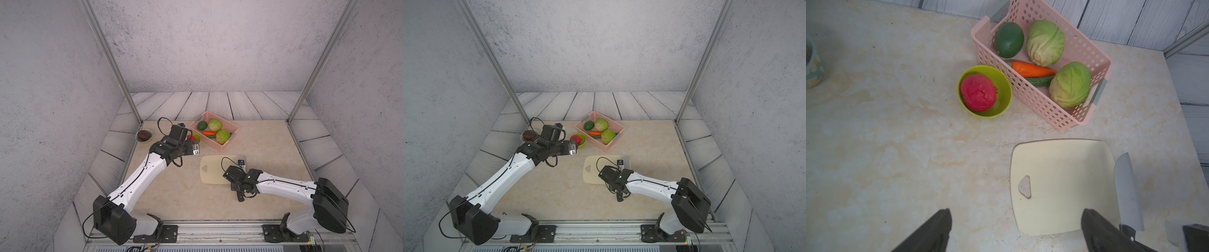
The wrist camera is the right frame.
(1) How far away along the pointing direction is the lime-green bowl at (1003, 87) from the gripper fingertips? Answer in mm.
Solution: 261
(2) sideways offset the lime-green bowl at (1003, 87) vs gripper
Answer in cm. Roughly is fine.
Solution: 2 left
